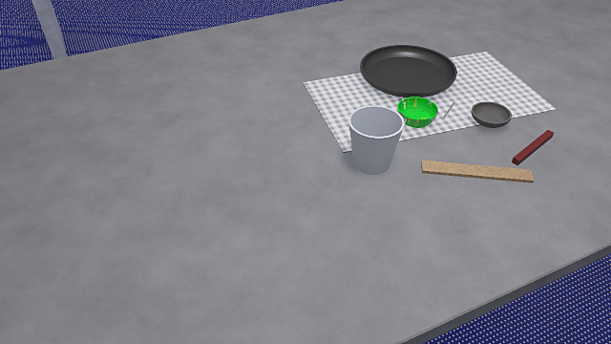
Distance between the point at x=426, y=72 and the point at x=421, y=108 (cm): 12 cm
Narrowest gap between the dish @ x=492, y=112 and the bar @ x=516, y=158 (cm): 5 cm
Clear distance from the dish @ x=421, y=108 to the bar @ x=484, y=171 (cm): 8 cm
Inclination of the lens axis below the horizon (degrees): 41 deg
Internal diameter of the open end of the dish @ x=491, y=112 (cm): 6 cm
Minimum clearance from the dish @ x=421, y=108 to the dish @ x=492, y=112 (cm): 6 cm
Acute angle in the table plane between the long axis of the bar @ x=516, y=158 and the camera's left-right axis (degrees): 42 deg
